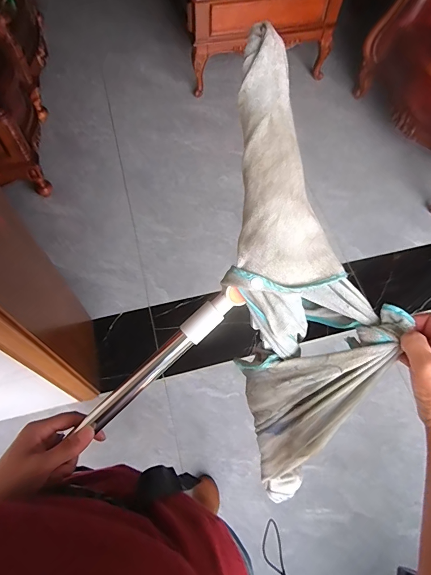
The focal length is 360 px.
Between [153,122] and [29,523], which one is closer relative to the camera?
[29,523]

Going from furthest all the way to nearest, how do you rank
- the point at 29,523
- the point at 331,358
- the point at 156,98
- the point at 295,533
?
the point at 156,98 → the point at 295,533 → the point at 331,358 → the point at 29,523

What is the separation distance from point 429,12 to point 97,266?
1830mm

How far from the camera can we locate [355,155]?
1.857 meters

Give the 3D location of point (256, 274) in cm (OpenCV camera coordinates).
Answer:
(4.2, -1.3, 36.9)

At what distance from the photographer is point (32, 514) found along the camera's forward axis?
257mm

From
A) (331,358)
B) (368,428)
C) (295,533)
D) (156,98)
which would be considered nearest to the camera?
(331,358)

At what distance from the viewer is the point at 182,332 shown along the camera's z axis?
390 mm

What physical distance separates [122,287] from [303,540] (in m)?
1.079

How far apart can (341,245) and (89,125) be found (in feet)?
4.520

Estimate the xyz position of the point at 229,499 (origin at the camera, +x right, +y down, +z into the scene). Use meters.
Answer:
(0.045, 0.681, 1.169)

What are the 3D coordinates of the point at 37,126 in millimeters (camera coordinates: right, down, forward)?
(-798, -720, 1632)

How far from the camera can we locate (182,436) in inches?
49.25

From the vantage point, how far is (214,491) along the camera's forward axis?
115.9 centimetres

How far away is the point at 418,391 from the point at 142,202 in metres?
1.515

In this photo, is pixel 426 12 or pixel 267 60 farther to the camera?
pixel 426 12

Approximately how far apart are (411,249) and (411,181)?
0.391m

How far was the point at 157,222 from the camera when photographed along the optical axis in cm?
160.3

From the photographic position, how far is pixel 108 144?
1.830 m

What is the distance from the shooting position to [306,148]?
1837mm

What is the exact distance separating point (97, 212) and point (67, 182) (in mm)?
226

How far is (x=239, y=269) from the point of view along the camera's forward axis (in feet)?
1.226

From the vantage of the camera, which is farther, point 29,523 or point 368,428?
point 368,428
